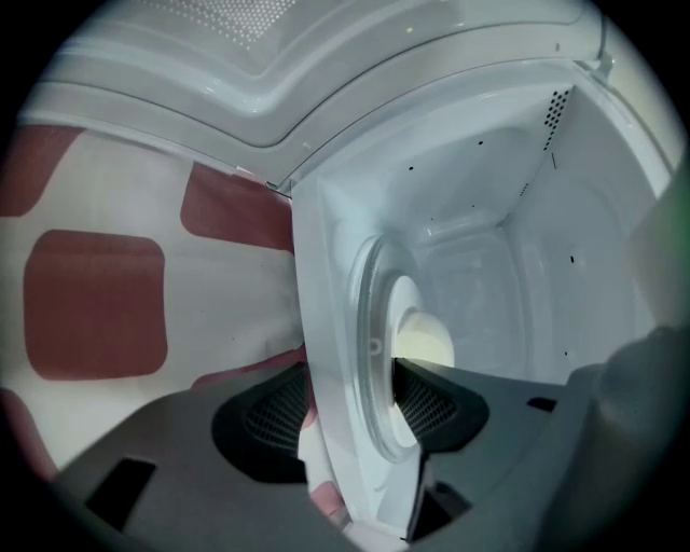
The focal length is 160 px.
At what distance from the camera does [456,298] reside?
0.260 metres

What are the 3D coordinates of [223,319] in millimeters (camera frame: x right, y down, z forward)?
(-70, 23, 78)

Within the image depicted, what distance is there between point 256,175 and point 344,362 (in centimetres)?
13.0

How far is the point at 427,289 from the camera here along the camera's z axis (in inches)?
11.13

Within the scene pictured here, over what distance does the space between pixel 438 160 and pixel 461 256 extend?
20.9 centimetres

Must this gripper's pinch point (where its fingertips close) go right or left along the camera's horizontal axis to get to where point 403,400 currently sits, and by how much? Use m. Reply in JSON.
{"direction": "right", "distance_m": 0.023}

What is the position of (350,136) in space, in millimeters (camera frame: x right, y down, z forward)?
(2, -80, 74)

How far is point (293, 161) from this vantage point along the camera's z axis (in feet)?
0.282

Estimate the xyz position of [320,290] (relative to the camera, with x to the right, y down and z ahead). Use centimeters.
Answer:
(-1.5, 0.6, 9.0)

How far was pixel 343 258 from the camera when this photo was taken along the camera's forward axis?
0.331 feet

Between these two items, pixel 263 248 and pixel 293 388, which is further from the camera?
pixel 263 248

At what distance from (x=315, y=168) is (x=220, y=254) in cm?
8.1

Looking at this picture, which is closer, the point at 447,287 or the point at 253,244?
the point at 253,244

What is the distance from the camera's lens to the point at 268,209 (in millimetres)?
117

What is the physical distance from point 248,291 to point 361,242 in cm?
8.8

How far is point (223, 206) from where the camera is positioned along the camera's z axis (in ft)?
0.287

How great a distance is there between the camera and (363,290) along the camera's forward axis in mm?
107

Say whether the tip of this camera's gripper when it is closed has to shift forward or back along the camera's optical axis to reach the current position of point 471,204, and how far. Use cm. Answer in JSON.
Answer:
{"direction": "forward", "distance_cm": 6.9}

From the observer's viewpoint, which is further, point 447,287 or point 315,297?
point 447,287

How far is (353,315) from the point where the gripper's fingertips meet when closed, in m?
0.036

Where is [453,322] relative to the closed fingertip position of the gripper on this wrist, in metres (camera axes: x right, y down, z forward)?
(0.186, 0.026, 0.151)

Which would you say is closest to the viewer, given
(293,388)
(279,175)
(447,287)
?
(293,388)

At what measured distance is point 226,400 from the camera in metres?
0.041

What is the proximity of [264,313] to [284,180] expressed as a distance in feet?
0.302

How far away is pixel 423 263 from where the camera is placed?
28.9 centimetres

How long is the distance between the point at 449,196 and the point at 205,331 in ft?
0.834

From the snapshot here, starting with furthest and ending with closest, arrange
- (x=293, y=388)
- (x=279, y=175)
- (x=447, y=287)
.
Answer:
(x=447, y=287) > (x=279, y=175) > (x=293, y=388)
